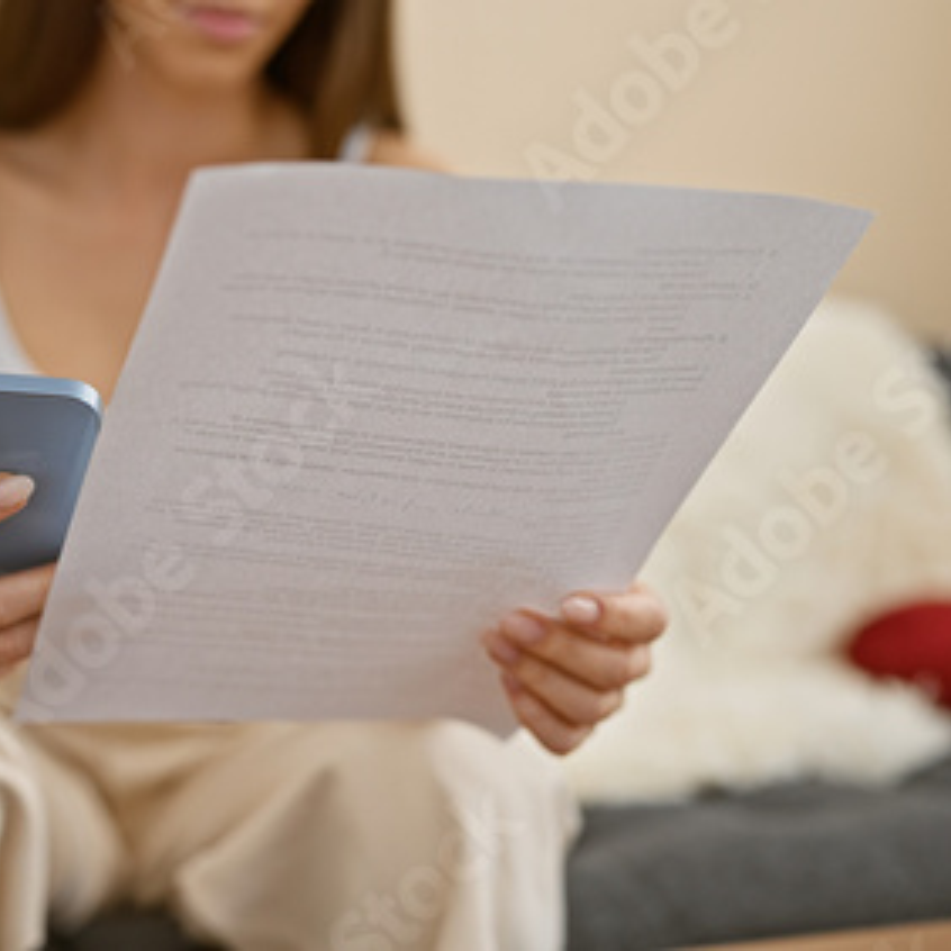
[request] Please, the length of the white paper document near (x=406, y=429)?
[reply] 1.1 ft
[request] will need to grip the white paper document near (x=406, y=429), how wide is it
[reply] 0.7 ft
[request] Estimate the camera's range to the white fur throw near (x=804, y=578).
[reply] 5.5 ft
